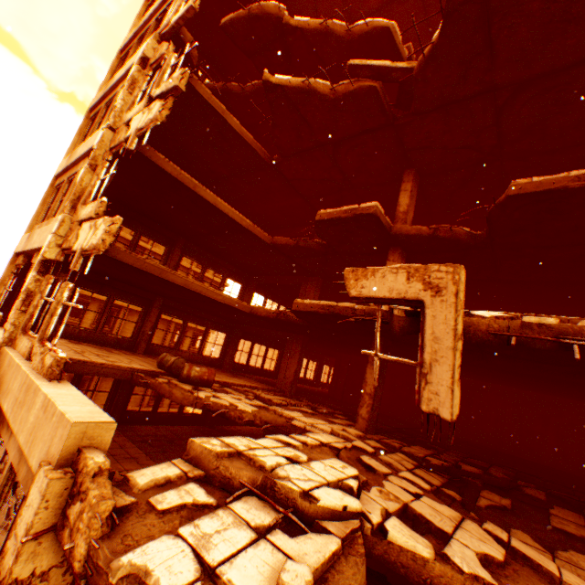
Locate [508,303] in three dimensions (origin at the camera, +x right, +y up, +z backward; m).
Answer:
(8.68, -0.46, -11.75)

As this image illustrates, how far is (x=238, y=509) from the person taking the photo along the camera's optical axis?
299cm

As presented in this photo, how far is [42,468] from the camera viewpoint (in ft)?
9.45

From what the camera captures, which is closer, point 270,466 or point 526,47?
point 270,466

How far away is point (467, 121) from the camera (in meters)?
8.04

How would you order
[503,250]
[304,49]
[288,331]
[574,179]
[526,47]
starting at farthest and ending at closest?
[288,331] → [304,49] → [503,250] → [526,47] → [574,179]

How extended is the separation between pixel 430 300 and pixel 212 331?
33699mm

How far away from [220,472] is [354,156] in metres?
10.4

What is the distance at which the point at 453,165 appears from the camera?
379 inches

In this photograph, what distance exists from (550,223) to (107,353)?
13.0 metres

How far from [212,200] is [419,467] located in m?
9.57

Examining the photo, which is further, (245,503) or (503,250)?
(503,250)

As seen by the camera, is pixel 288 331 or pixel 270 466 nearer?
pixel 270 466

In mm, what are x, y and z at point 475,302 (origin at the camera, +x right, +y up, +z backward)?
(7812, -409, -12469)

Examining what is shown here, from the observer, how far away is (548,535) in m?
5.16

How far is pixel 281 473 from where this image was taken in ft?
11.6

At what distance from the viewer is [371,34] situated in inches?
340

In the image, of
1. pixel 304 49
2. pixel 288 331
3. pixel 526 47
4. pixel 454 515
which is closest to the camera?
pixel 454 515

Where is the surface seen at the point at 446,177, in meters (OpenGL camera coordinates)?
(5.39, 4.02, -10.24)

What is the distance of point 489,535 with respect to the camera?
13.5 ft

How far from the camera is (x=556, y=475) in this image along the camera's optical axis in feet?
29.6

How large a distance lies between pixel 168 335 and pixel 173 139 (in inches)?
913

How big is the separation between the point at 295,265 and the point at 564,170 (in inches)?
385
